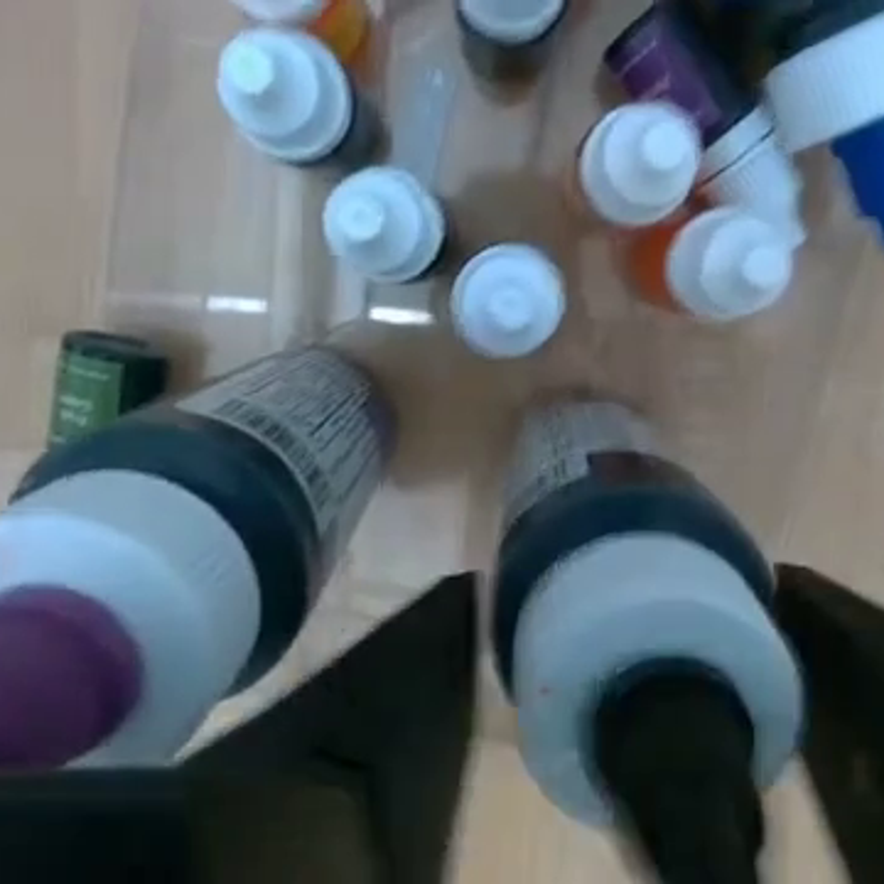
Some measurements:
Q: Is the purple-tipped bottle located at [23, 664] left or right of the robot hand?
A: left
